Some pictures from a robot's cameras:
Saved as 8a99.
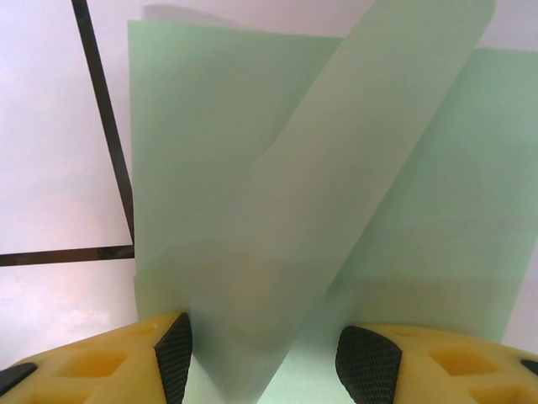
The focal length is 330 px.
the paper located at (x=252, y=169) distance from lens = 70 mm
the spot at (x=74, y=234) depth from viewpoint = 84 mm
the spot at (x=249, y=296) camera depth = 75 mm
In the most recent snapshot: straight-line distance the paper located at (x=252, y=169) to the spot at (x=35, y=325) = 80 mm
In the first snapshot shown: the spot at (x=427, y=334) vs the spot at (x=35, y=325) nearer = The spot at (x=427, y=334)
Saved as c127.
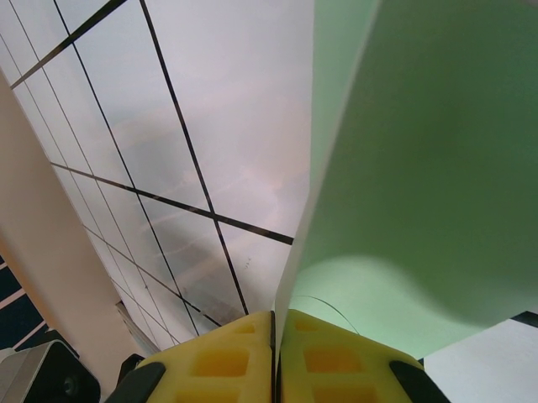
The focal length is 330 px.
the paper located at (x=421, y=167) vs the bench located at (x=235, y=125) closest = The paper
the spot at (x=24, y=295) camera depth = 550 mm
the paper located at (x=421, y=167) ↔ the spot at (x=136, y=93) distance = 144 mm
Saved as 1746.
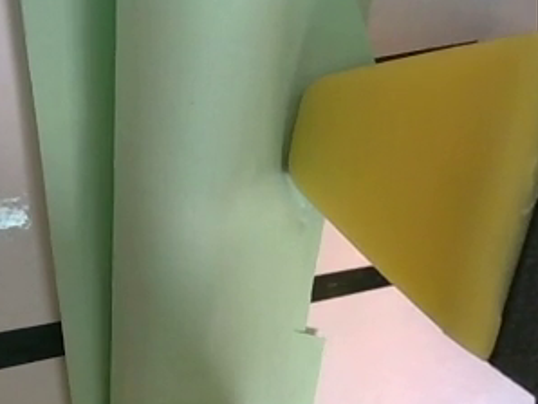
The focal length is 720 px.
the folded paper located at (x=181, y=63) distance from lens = 80 mm
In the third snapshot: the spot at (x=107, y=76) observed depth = 83 mm
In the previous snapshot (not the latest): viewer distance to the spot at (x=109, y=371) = 681 mm
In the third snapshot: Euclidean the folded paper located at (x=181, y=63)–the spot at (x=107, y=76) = 10 mm
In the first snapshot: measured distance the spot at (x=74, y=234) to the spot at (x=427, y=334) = 88 mm
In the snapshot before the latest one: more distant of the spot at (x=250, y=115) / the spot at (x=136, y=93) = The spot at (x=136, y=93)
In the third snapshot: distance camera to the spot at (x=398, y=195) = 84 mm
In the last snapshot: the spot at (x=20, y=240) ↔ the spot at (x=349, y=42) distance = 55 mm
